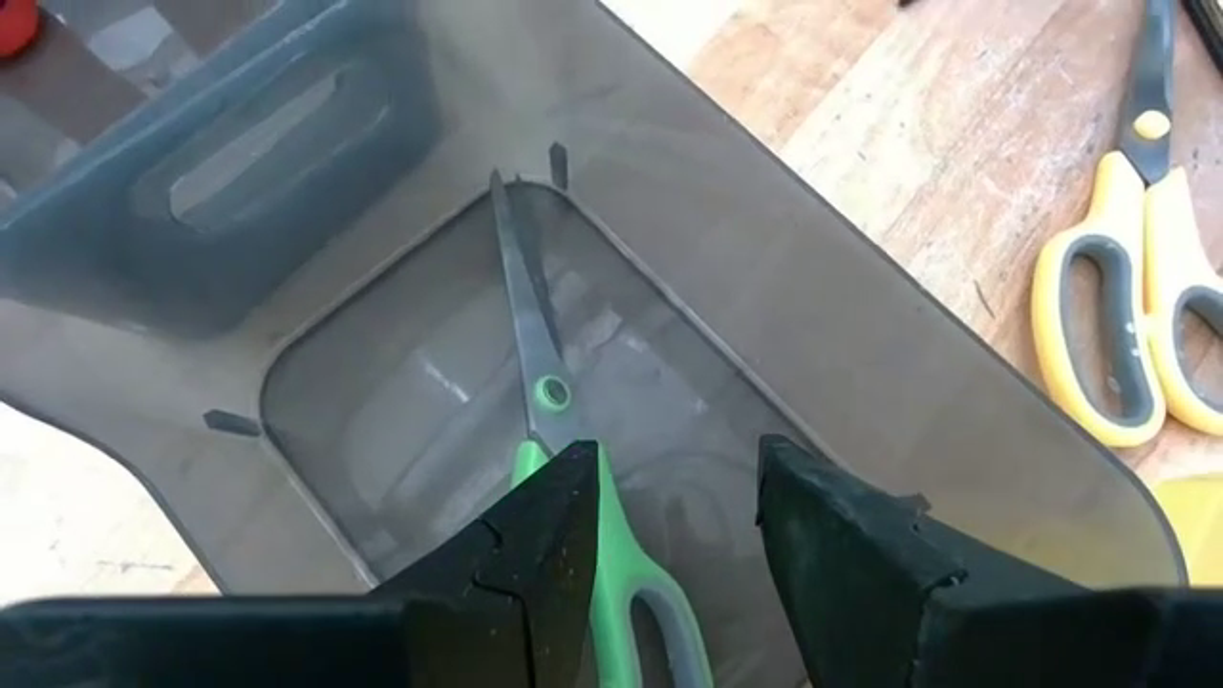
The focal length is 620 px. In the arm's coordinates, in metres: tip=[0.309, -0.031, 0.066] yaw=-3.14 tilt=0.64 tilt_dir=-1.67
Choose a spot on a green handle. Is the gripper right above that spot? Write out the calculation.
Green handle: at (631, 593)
Going straight down, the gripper lands at: (632, 489)
Offset right in the picture ~ -0.003 m
Offset up in the picture ~ -0.027 m
Picture right, in the arm's axes = (cos(yaw), sin(yaw)) = (cos(-3.14), sin(-3.14)) = (-1.000, -0.002)
Picture up, in the arm's axes = (-sin(yaw), cos(yaw)) = (0.002, -1.000)
Move = offset right * picture right + offset up * picture up = -0.003 * (-1.000, -0.002) + (-0.027) * (0.002, -1.000) = (0.003, 0.027) m
Target = tip + move = (0.309, -0.031) + (0.003, 0.027) = (0.312, -0.004) m
Distance to move = sqrt(0.003**2 + 0.027**2) = 0.027 m
Lined up (within 0.02 m)? 0.027 >= 0.02, so no
